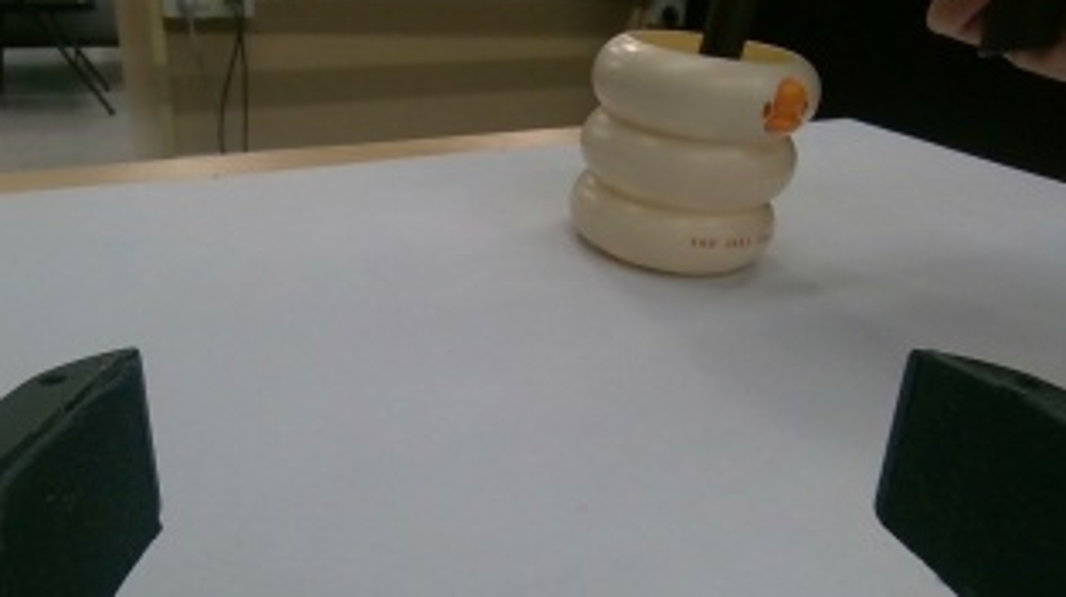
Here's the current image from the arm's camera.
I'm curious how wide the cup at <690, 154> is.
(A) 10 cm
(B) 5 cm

A

